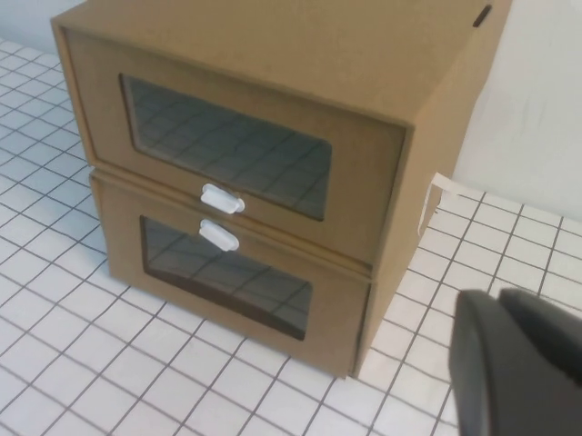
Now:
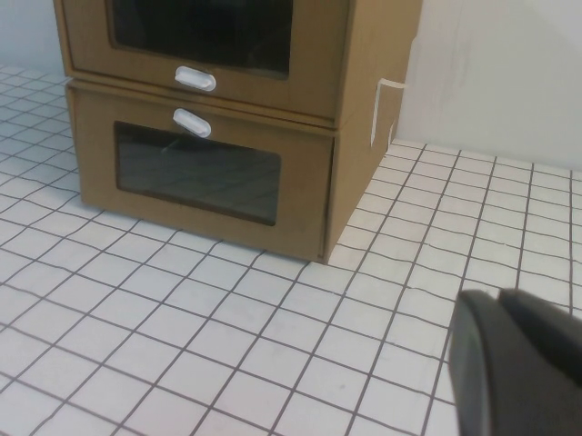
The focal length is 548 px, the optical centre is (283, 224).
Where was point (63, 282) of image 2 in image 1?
[87, 386]
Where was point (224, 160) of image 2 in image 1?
[252, 271]
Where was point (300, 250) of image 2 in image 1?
[329, 366]
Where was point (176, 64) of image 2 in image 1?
[203, 180]
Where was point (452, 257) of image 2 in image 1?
hidden
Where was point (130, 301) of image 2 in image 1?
[151, 419]
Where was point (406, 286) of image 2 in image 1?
[440, 419]
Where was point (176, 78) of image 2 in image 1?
[203, 197]
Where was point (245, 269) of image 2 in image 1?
[270, 380]
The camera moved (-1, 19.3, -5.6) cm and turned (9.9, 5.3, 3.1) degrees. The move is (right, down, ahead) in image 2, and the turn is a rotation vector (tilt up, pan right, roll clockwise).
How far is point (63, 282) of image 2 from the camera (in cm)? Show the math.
Match in image 1: (87, 386)
Lens distortion: small
Without the rotation = (87, 386) rotated by (-9.9, -5.3, -3.1) degrees = (23, 518)
Disparity in y = 518 - 282 = 236 px
Pixels from centre = 518 - 224 = 294 px
Depth = (focal length * move down - pixels from centre * move ahead) / disparity = (548 * 19.3 - 294 * (-5.6)) / 236 = (10576.4 - (-1646.4)) / 236 = 12222.8 / 236 = 51.8 cm
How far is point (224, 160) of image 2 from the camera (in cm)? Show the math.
Match in image 1: (252, 271)
Lens distortion: small
Without the rotation = (252, 271) rotated by (-9.9, -5.3, -3.1) degrees = (204, 373)
Disparity in y = 373 - 160 = 213 px
Pixels from centre = 373 - 224 = 149 px
Depth = (focal length * move down - pixels from centre * move ahead) / disparity = (548 * 19.3 - 149 * (-5.6)) / 213 = (10576.4 - (-834.4)) / 213 = 11410.8 / 213 = 53.6 cm
